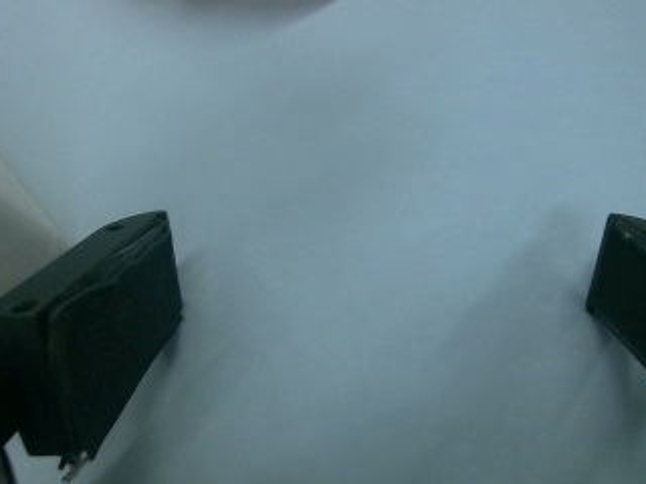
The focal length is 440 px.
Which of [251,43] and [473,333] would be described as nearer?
[473,333]

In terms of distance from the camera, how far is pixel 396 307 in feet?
0.32

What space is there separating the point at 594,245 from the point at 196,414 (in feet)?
0.32

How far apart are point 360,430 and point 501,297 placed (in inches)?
1.69

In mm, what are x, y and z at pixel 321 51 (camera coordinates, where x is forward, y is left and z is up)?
(129, 0, 56)

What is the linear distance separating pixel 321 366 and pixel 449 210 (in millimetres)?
48

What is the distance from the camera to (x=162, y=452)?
8.7cm

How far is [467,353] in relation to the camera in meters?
0.09

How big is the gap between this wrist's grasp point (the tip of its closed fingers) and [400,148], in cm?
2.7

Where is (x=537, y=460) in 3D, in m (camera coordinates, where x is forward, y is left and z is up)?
(0.083, -0.043, -0.043)

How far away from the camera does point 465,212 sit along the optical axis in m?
0.11

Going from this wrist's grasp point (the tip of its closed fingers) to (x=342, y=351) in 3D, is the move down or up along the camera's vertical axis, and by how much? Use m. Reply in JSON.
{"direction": "down", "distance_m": 0.021}

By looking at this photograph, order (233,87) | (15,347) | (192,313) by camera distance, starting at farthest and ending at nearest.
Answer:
1. (233,87)
2. (192,313)
3. (15,347)

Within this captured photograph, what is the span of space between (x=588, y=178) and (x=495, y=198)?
0.087 ft

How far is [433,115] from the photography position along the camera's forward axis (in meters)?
0.12

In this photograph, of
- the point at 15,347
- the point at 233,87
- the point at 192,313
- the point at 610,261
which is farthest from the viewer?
the point at 233,87

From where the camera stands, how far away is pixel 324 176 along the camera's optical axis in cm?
11.2

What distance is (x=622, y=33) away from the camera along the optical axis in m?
0.13

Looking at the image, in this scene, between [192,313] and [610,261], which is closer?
[610,261]

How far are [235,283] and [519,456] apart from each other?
0.229 feet

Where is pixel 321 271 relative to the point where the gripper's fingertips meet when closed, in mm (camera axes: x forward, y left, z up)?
(-9, 18, -5)

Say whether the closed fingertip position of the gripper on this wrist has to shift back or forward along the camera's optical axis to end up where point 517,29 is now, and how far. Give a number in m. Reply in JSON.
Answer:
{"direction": "forward", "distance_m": 0.021}

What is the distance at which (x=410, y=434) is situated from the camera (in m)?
0.09

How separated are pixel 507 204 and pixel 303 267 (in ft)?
0.17

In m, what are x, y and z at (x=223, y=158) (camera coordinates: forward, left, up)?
(0.115, 0.025, 0.022)

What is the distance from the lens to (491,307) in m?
0.10
